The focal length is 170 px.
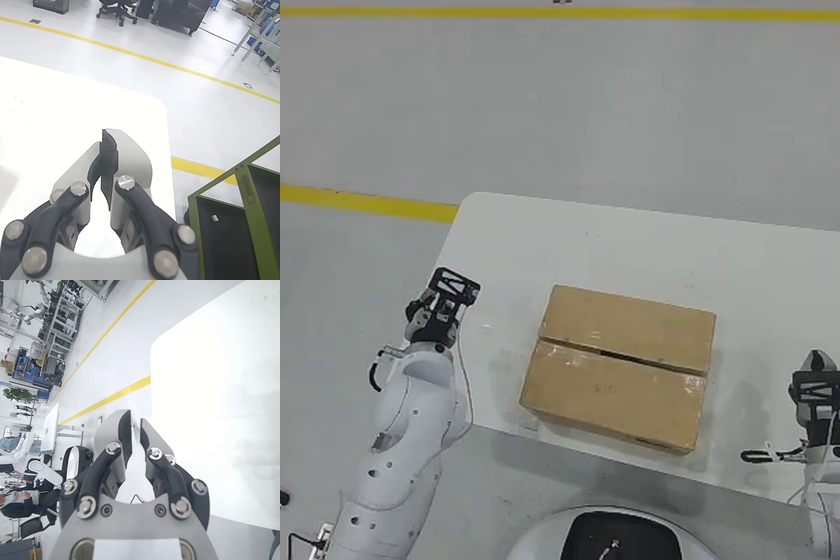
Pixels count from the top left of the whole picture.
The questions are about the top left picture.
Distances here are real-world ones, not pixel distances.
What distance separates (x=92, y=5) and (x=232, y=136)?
2997mm

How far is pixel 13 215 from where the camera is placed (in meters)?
0.219

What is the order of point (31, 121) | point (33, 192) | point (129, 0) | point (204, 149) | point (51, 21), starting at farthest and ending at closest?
point (129, 0) → point (51, 21) → point (204, 149) → point (31, 121) → point (33, 192)

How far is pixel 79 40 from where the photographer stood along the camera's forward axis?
1884 millimetres

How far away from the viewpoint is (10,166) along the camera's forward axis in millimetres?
259

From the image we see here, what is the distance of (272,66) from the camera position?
3.103 m

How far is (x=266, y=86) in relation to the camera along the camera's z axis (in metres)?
2.747

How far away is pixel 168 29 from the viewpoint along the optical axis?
298.9 cm

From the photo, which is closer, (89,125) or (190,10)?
(89,125)

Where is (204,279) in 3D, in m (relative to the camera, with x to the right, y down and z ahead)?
(0.257, 0.554, 0.708)

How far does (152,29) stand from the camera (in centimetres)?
277.6

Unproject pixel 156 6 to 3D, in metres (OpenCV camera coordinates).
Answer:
(0.256, -2.128, 2.814)

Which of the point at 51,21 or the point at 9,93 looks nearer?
the point at 9,93

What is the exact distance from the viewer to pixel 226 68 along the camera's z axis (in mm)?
2656

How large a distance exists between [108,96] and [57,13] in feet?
8.433

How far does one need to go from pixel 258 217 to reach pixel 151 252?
2.284 feet

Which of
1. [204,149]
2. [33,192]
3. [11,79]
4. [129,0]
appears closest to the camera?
[33,192]

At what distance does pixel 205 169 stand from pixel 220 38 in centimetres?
325.2

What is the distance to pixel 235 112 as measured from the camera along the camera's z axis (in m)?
1.958

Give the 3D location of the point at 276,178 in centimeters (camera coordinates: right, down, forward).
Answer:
(52.5, 15.0, 75.3)

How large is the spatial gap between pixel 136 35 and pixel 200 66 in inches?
37.49

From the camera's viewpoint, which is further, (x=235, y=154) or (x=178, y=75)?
(x=178, y=75)

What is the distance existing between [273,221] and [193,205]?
14.64 inches
